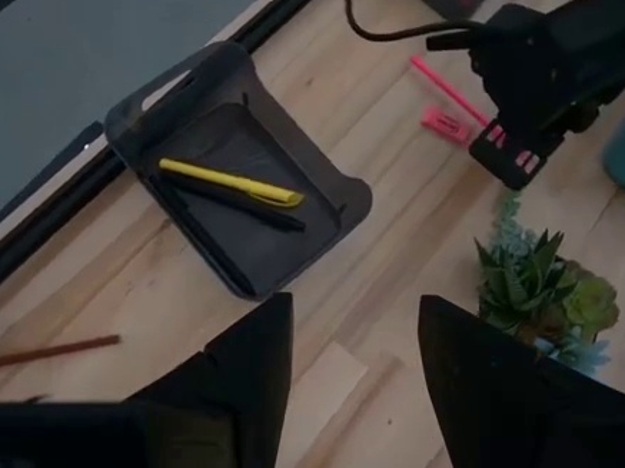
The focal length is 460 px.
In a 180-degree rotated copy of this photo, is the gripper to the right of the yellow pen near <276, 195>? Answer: no
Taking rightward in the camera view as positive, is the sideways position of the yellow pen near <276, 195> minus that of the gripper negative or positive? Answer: negative
